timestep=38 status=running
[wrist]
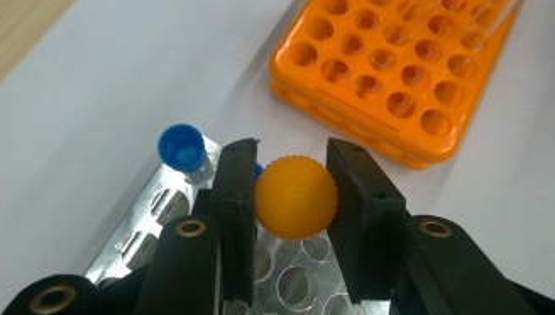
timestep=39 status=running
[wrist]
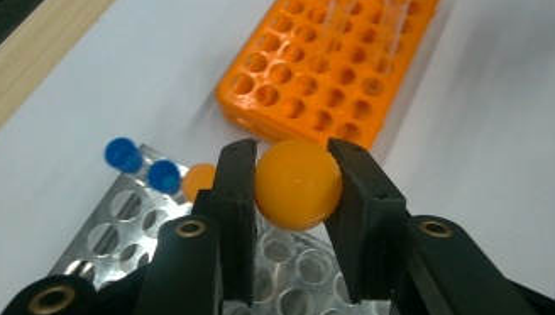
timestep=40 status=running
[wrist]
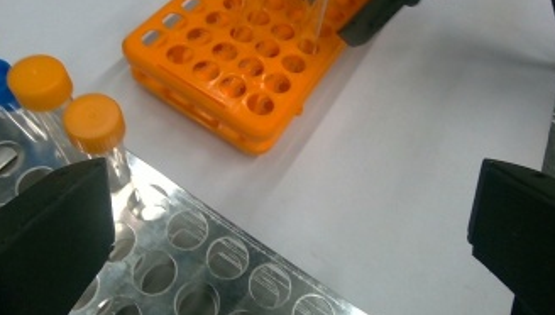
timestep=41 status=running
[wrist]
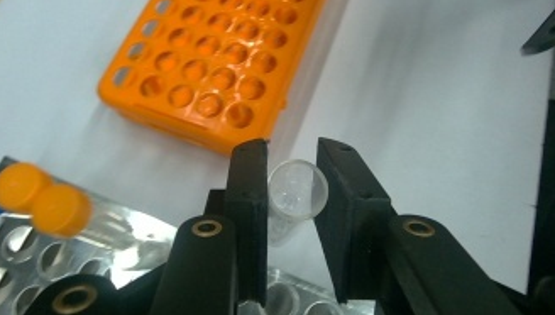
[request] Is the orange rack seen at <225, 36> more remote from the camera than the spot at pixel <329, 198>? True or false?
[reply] True.
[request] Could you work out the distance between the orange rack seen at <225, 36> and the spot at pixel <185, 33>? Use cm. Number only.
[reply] 3.3
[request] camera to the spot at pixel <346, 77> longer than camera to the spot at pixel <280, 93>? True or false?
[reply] True.
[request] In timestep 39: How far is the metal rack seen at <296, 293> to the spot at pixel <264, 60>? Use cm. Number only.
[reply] 17.9
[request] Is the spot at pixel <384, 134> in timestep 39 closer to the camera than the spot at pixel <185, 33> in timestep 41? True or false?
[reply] False.
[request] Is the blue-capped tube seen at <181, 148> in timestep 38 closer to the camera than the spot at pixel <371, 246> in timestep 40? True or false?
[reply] True.
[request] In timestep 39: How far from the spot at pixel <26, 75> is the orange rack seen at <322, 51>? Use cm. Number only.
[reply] 31.0
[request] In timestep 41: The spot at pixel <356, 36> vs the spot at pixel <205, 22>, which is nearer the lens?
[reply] spot at pixel <205, 22>
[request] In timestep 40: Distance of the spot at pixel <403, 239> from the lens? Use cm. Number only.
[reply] 27.2
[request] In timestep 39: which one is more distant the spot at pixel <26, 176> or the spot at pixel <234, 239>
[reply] spot at pixel <26, 176>
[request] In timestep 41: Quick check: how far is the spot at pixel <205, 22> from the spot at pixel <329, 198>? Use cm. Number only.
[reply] 22.0
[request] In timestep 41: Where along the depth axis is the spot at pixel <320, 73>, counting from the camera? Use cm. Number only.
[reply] 31.3
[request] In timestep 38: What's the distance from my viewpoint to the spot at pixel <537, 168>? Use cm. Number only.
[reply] 27.2
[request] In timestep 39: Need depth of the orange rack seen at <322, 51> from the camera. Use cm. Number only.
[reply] 29.8
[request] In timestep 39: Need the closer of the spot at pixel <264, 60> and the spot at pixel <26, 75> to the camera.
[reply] spot at pixel <264, 60>
